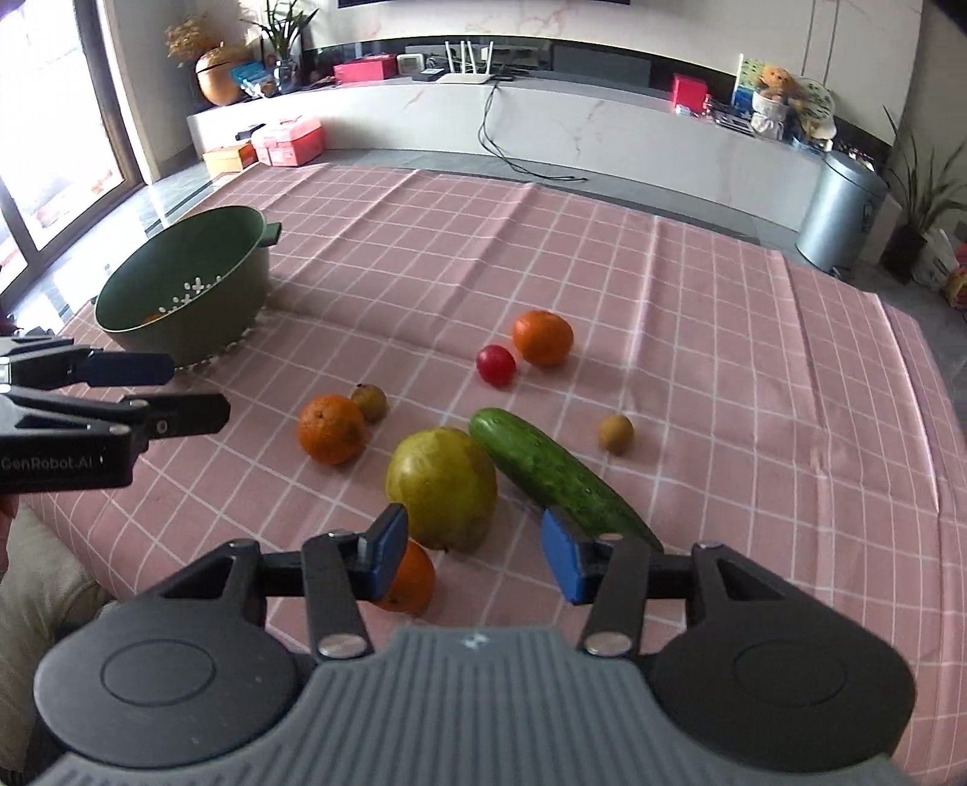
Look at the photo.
<question>Depth reading at the cucumber? A rough figure will do.</question>
<answer>about 27 cm</answer>
<question>What would you say the width of the red tomato is? A rough figure will do.</question>
<answer>about 3 cm</answer>
<question>Please estimate how far the cucumber seen at [521, 451] lies from the orange round fruit seen at [333, 432]. A rough figure will do.</question>
<answer>about 12 cm</answer>
<question>How far back from the lens is the red tomato? A rough figure will do.</question>
<answer>about 33 cm</answer>
<question>What's the depth to the small yellowish-brown fruit seen at [616, 432]? A rough figure will do.</question>
<answer>about 30 cm</answer>
<question>Determine the distance from the small yellowish-brown fruit seen at [616, 432] to the red tomato seen at [495, 364]. A rough figure will do.</question>
<answer>about 10 cm</answer>
